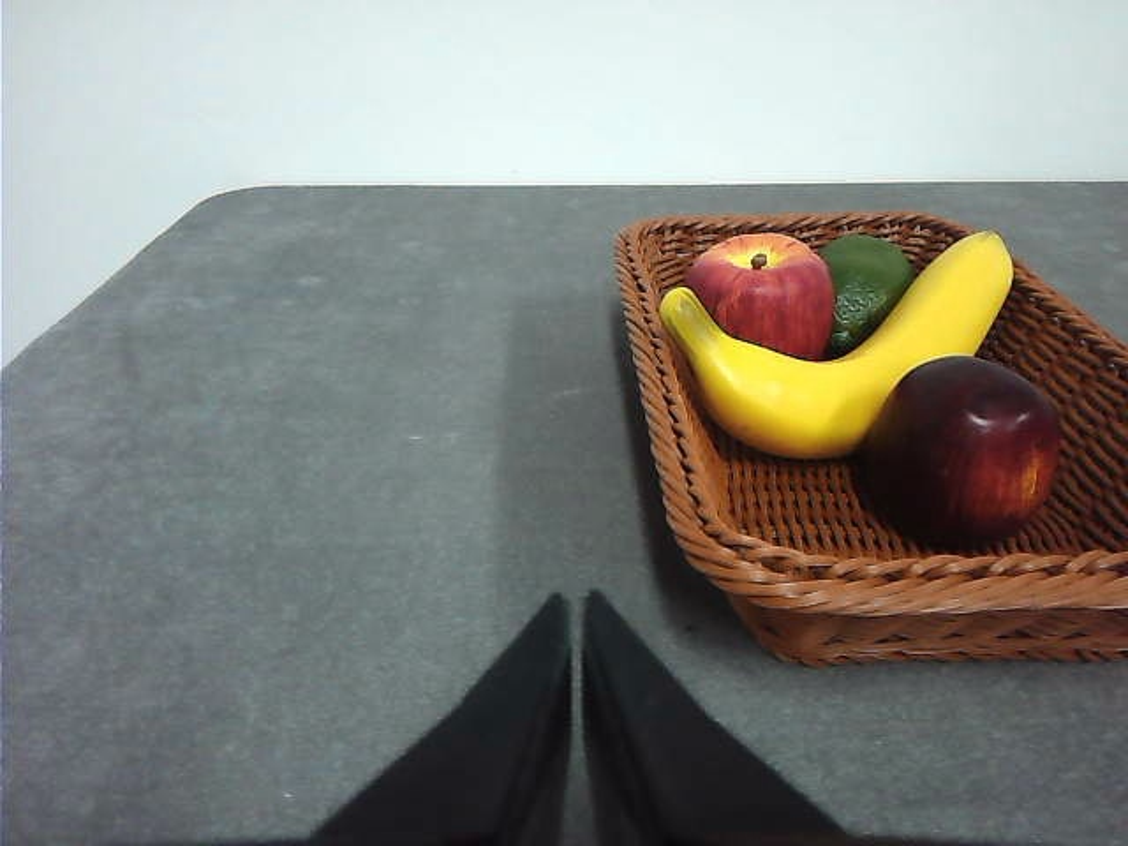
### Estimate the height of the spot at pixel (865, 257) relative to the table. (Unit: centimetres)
Its height is 6.2 cm.

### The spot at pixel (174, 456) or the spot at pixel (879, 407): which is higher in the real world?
It's the spot at pixel (879, 407).

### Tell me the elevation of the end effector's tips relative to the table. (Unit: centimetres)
I'd estimate 11.4 cm.

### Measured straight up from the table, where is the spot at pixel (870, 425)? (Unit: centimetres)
It's 3.7 cm up.

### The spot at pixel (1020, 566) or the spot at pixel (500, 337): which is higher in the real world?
It's the spot at pixel (1020, 566).

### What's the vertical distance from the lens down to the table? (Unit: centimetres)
The camera is at 20.6 cm.

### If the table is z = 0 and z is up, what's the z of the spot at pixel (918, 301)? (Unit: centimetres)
It's 5.8 cm up.

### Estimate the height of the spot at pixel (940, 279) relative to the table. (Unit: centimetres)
Its height is 6.4 cm.

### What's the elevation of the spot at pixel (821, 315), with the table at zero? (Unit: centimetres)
Its height is 5.7 cm.

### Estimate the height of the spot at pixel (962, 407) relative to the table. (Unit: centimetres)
Its height is 6.5 cm.

